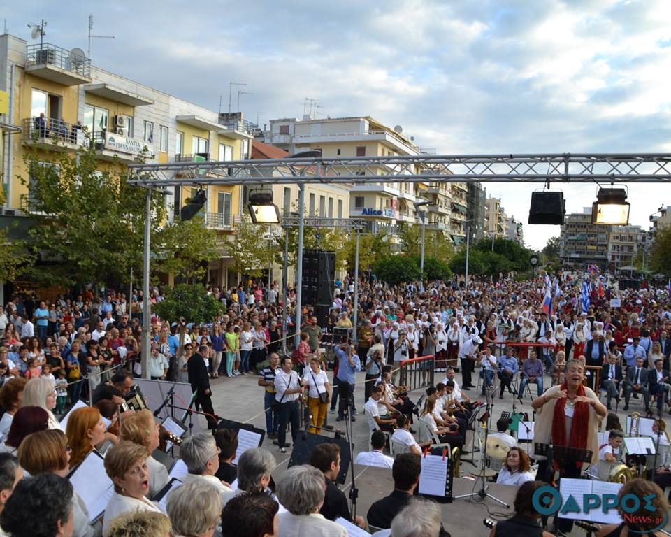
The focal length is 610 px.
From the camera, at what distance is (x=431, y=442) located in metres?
10.0

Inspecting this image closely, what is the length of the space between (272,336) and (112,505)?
14393 millimetres

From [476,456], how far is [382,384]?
2.07 meters

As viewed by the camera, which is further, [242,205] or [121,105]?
[242,205]

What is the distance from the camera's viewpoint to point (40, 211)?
22438 mm

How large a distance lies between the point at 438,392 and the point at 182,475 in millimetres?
6543

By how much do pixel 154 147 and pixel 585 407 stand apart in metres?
27.6

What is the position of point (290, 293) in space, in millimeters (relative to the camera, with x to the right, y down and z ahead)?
(-2149, 1183, 28984)

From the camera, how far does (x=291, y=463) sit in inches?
282

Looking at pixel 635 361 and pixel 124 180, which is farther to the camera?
pixel 124 180

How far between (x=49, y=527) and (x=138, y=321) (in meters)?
14.0

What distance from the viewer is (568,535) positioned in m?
6.66

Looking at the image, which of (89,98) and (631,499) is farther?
(89,98)

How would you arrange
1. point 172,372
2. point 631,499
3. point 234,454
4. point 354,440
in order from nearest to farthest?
point 631,499 → point 234,454 → point 354,440 → point 172,372

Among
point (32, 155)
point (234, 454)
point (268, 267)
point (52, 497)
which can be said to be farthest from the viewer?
point (268, 267)

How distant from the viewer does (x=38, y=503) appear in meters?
3.13

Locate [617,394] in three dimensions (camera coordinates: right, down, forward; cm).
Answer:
(652, 292, 1406)

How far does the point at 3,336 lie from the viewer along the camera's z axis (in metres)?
14.3

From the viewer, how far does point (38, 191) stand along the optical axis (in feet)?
72.5

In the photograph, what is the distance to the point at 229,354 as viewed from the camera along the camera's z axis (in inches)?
647

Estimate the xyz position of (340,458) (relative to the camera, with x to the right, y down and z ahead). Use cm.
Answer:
(6, 200, 642)

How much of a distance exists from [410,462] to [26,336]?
12.8 m

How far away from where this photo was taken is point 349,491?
6.88m
